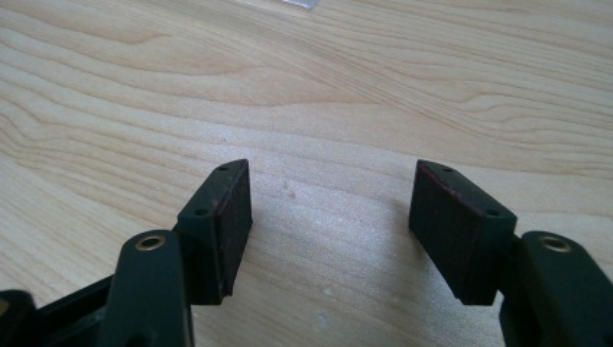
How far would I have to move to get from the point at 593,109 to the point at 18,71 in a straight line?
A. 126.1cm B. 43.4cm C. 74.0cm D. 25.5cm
D
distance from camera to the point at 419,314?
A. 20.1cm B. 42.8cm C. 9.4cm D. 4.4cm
C
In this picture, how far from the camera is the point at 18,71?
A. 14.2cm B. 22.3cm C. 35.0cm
A
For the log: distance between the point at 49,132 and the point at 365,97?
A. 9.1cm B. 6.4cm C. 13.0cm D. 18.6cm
C
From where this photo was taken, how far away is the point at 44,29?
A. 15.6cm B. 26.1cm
A
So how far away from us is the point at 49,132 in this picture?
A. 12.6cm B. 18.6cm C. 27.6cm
A
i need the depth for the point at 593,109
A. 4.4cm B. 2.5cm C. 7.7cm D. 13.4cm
D
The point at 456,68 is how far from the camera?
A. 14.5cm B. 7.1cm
A
